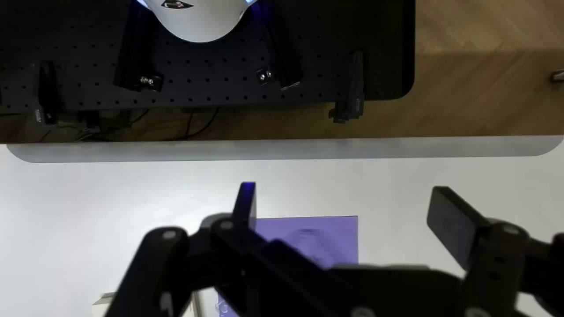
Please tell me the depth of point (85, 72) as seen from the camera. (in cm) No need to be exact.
About 53 cm

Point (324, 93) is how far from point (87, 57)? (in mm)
About 391 mm

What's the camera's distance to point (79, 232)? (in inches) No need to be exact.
About 23 in

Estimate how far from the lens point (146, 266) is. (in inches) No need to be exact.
About 4 in

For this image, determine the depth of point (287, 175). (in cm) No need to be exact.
About 57 cm

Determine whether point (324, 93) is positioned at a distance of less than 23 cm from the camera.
No

